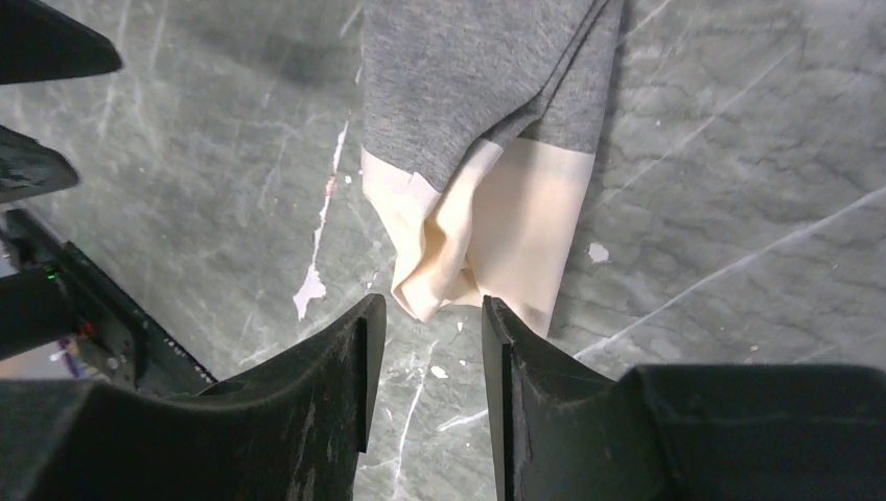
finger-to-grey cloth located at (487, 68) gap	0.080 metres
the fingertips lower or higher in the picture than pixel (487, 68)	lower
